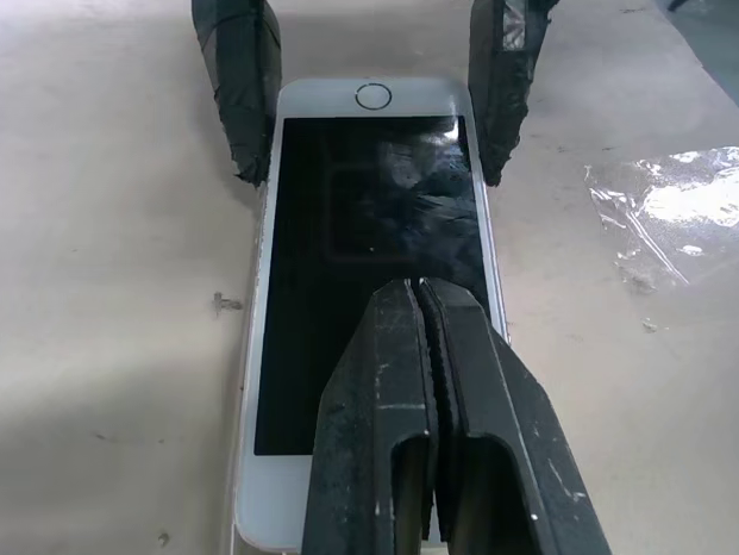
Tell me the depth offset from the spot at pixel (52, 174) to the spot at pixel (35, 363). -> Estimated -1 inch.
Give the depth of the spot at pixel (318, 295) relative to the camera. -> The depth is 4 inches.
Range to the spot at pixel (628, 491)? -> I'd estimate 4 inches.
